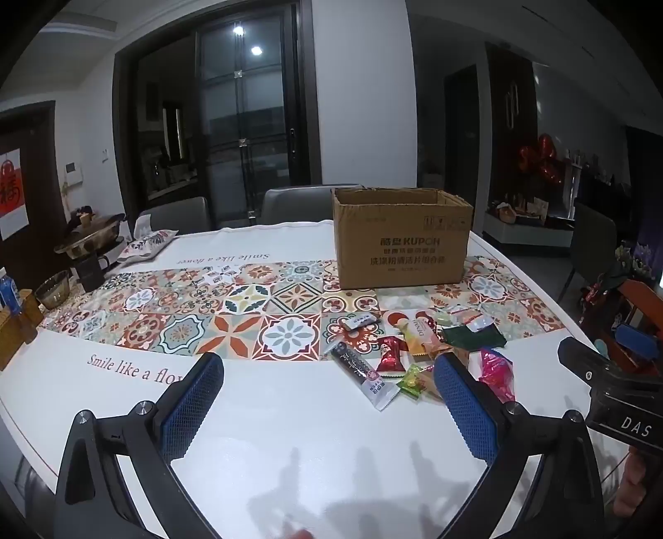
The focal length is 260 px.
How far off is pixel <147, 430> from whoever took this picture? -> Roughly 5.2 centimetres
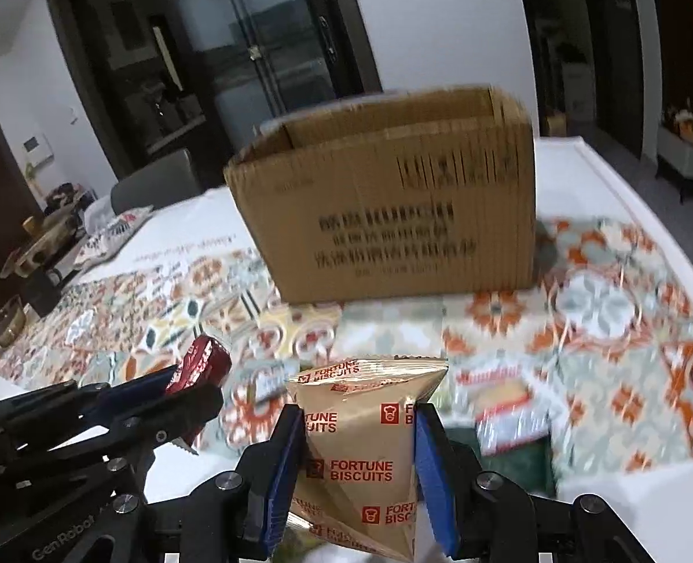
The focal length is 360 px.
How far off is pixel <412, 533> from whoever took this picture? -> Roughly 10.3 centimetres
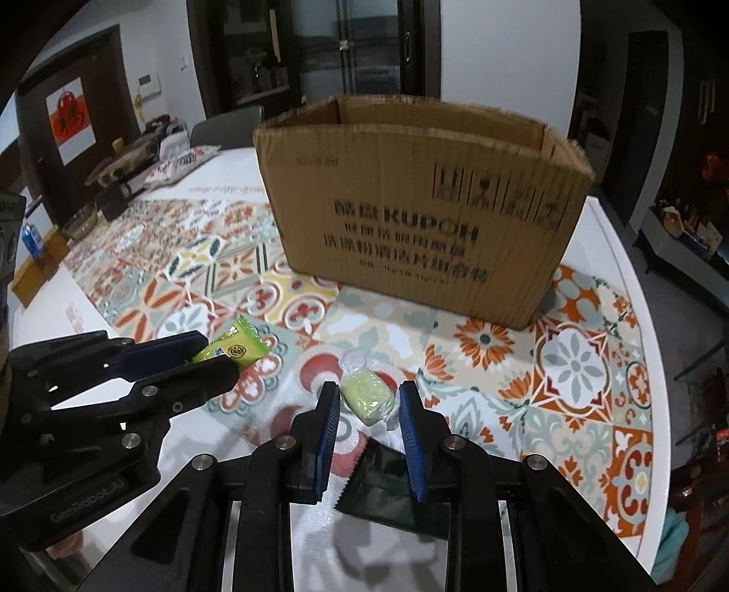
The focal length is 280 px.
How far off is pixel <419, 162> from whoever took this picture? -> Roughly 14.3 centimetres
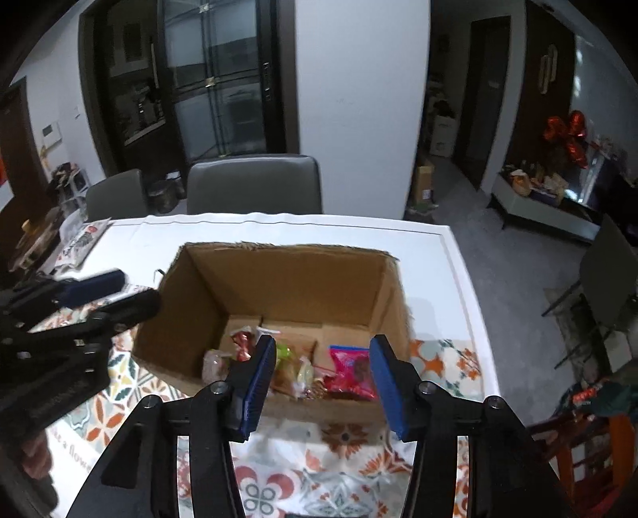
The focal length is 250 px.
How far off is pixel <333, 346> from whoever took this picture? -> Roughly 29.8 centimetres
